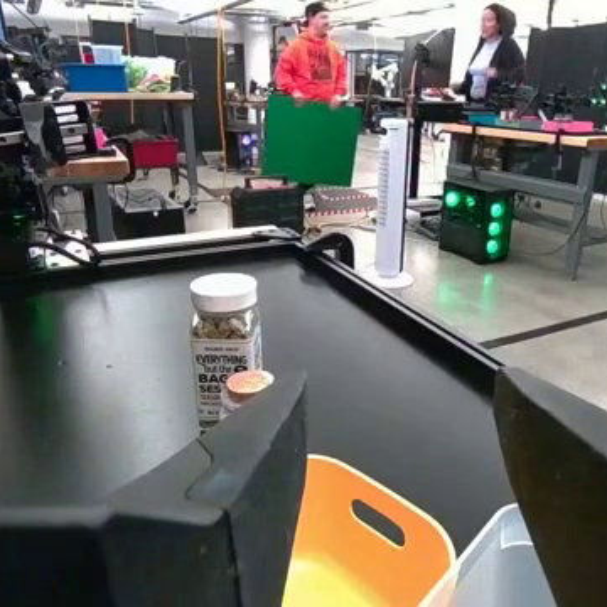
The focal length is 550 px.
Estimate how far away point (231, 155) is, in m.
5.346
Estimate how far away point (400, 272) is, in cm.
346.1
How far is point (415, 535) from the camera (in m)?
0.245
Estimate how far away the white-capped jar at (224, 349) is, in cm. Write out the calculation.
Actual span ≈ 4.7 cm
Edges: (193, 353), (260, 346)
Span in the image = √((260 - 193)² + (353 - 346)²) = 67 px
Depth = focal length · actual span / span in the image = 550 · 4.7 / 67 = 38.6 cm
